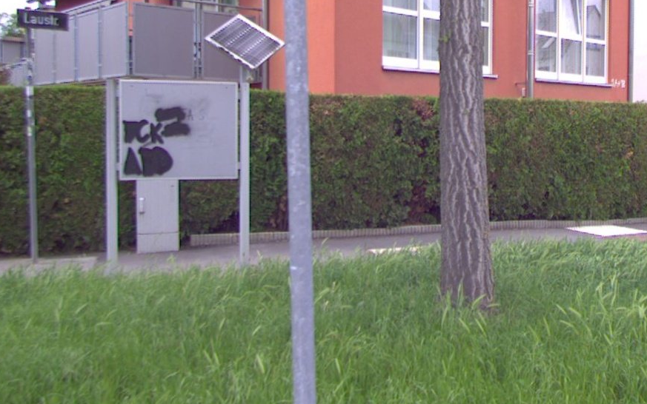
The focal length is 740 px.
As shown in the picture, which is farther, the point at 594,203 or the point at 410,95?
the point at 410,95

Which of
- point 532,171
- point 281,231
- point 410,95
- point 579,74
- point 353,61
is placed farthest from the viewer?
point 579,74

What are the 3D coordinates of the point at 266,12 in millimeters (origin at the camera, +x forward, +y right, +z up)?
(13190, -981, 3260)

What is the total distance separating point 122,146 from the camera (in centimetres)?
657

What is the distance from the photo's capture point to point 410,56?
12.9 metres

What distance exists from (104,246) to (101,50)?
188 inches

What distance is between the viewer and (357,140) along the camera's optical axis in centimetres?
967

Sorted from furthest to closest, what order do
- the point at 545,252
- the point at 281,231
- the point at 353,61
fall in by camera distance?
the point at 353,61 > the point at 281,231 > the point at 545,252

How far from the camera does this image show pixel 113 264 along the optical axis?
28.3ft

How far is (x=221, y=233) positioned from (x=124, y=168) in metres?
3.10

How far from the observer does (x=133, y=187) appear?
929 cm

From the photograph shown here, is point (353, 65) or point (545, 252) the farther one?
point (353, 65)

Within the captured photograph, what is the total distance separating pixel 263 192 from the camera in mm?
9662

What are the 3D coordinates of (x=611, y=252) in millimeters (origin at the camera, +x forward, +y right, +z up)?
(6291, 2561, -443)

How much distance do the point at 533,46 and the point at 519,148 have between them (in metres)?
5.32

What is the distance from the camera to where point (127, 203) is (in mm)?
9283

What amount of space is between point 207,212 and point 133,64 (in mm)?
3762

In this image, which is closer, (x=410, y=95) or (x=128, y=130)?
(x=128, y=130)

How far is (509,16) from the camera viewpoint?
14212 millimetres

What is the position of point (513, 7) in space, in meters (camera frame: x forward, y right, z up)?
(14.24, 3.83, 3.76)

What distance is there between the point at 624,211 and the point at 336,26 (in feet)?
17.7

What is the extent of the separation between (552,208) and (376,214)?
107 inches

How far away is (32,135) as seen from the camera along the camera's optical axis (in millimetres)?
8616
